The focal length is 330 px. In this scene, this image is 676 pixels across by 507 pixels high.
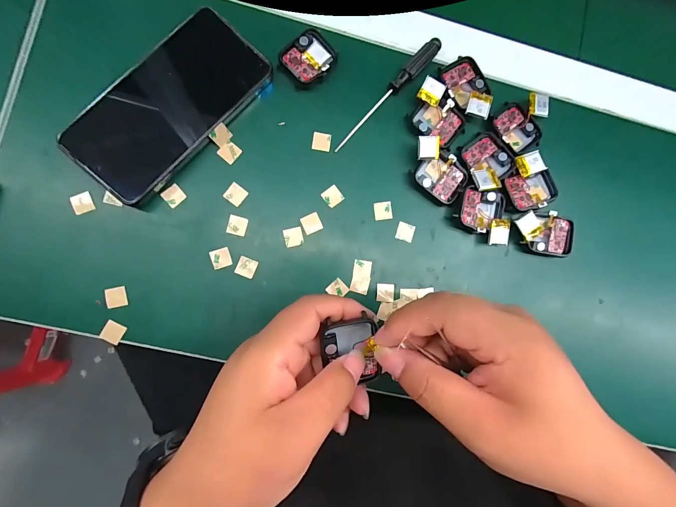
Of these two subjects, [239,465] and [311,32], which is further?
[311,32]

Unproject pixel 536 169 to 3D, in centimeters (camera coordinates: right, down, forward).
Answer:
(17.4, -7.4, 28.4)

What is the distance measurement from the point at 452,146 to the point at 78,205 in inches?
12.36

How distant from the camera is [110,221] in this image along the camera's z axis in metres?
0.262

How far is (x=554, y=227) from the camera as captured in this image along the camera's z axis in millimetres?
293

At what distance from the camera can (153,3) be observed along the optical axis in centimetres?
27.4

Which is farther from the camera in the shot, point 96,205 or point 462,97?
point 462,97

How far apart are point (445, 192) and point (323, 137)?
0.117 metres

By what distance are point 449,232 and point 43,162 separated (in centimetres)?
33.8

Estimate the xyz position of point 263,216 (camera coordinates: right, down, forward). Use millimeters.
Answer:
(-63, -32, 274)

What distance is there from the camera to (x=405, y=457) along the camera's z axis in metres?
0.229

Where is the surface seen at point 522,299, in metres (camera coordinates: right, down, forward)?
(0.173, 0.043, 0.305)

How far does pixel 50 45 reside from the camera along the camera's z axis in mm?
261

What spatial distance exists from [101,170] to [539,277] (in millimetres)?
384

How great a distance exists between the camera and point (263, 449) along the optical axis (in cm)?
15.5

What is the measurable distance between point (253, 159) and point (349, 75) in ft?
0.370

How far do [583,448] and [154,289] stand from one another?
29.2 cm

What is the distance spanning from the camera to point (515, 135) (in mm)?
298

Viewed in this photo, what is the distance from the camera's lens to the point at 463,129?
288 millimetres

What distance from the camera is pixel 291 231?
0.276m
